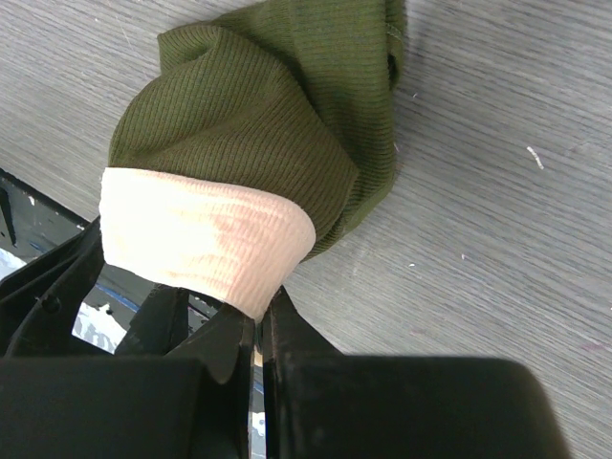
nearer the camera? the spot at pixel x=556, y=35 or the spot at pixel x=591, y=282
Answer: spot at pixel x=556, y=35
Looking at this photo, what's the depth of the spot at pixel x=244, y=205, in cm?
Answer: 12.1
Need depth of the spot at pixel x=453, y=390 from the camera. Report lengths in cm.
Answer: 3.4
